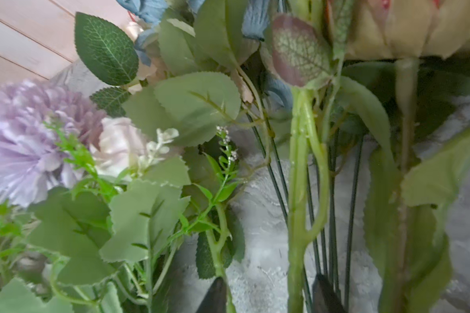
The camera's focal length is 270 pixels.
Question: Swiping the green leaf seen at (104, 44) away from the gripper: left or right, from the camera's view?
Answer: Left

Question: Ignoring the half of the frame that the green leaf is missing from, which half remains to look at, right or left?
Answer: Left

